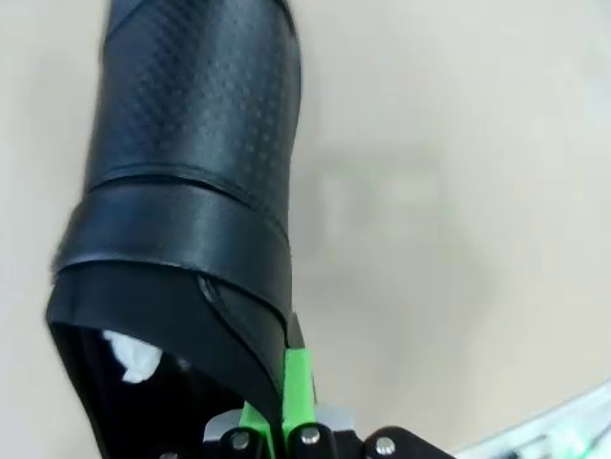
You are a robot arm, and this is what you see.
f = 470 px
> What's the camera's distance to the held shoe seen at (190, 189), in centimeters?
11.3 cm
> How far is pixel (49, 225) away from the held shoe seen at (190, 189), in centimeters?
23.1 cm
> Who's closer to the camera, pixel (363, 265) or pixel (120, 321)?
pixel (120, 321)
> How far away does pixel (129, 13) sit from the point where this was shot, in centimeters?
14.2 cm
